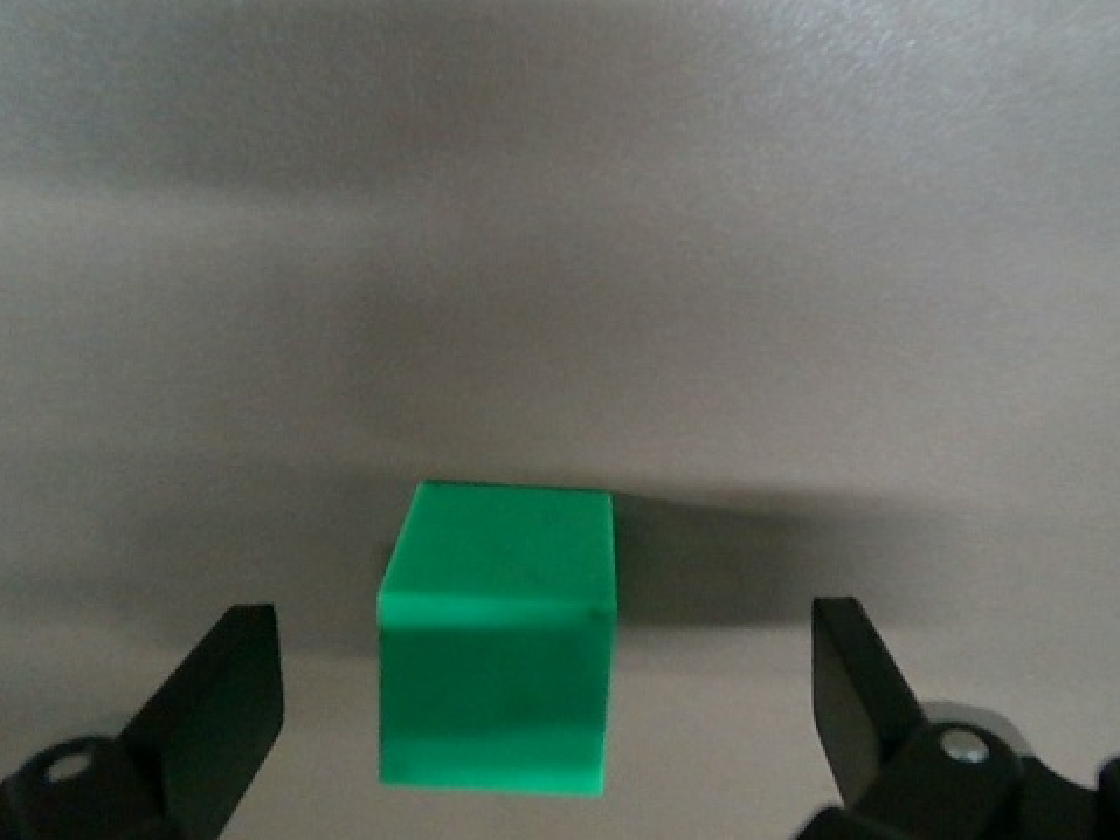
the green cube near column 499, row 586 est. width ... 35 millimeters
